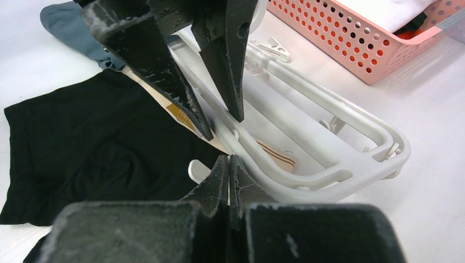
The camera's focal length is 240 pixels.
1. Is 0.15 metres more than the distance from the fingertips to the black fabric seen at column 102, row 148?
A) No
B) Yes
A)
